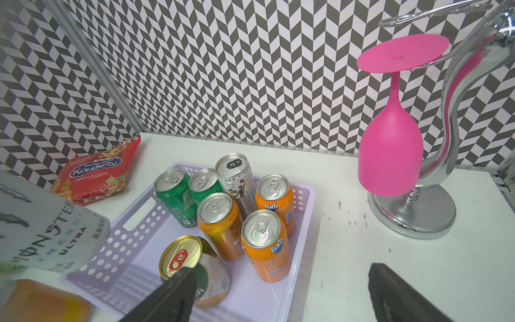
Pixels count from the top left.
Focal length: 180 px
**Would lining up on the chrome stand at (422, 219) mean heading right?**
yes

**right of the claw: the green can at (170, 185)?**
no

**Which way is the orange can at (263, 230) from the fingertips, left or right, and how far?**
left 1.2 centimetres

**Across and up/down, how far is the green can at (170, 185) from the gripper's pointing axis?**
left 18.5 centimetres, down 8.2 centimetres

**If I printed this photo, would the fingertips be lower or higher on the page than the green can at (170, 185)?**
lower

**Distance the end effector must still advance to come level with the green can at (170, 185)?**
21.3 centimetres

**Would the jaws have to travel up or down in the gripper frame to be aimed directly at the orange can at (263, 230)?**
down

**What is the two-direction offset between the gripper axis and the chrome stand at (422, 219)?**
right 27.2 centimetres, down 13.5 centimetres

